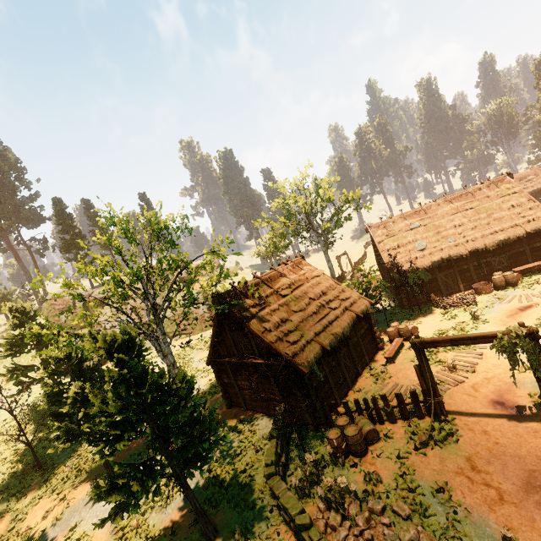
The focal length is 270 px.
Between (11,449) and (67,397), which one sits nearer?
(67,397)

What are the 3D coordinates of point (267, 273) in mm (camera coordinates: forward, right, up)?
(18500, -202, -202)

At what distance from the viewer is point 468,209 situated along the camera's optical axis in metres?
23.8

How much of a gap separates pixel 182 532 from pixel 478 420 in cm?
1269

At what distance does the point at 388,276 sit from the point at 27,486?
3361 centimetres

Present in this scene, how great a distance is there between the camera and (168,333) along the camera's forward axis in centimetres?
3834

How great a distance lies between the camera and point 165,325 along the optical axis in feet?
127

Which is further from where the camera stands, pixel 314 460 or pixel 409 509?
pixel 314 460

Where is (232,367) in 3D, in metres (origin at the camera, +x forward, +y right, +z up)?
(17.41, -2.47, -6.23)

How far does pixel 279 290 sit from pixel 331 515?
1084 cm

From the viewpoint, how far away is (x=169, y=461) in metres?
9.52

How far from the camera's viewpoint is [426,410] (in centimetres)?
1211

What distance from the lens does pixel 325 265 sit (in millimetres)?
67688

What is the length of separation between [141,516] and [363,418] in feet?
36.5

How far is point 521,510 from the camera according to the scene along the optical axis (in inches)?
301

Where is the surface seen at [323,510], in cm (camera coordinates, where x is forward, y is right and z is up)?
(933, 182, -826)

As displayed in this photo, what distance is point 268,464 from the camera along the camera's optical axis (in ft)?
35.4

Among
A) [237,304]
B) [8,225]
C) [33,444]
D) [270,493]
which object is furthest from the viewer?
[8,225]

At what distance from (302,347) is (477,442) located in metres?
7.50

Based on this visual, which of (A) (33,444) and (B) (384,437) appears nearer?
(B) (384,437)

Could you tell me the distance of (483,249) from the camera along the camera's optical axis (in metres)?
22.1

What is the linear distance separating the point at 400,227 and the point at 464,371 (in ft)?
50.2

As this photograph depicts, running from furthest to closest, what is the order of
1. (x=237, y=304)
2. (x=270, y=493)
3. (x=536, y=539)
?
(x=237, y=304)
(x=270, y=493)
(x=536, y=539)
